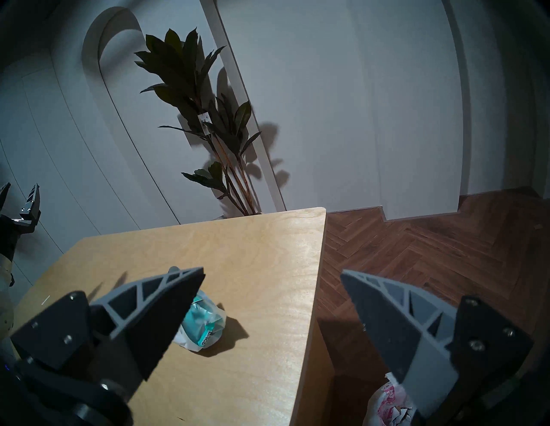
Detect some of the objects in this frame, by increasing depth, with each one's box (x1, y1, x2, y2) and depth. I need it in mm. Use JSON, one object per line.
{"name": "plastic trash bag", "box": [173, 290, 226, 352], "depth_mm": 228}
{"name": "green potted plant", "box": [135, 29, 261, 216], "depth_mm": 1042}

